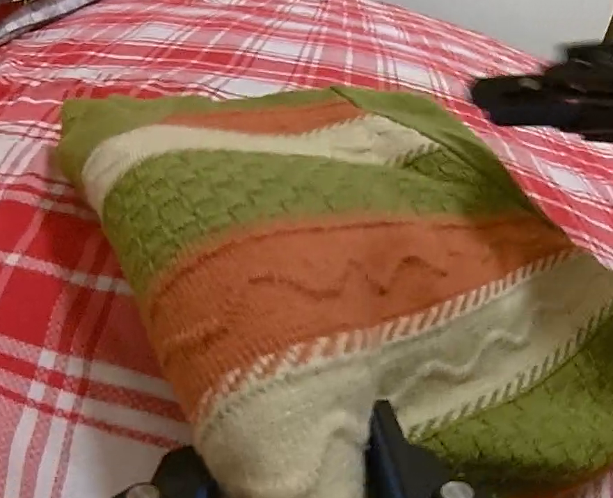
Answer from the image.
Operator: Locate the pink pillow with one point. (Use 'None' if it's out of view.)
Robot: None
Operator: From where this photo was taken, how far away is the point at 61,193? Reply in plain English.
Robot: The z-distance from the camera to the point at 61,193 is 191 mm.
Operator: Point to the striped knit garment, then give the depth in millimeters. (Use 'None' if it's out of view.)
Robot: 344,277, 120 mm
Operator: what depth is the point at 103,236 at
Reply in plain English.
Robot: The depth of the point at 103,236 is 175 mm.
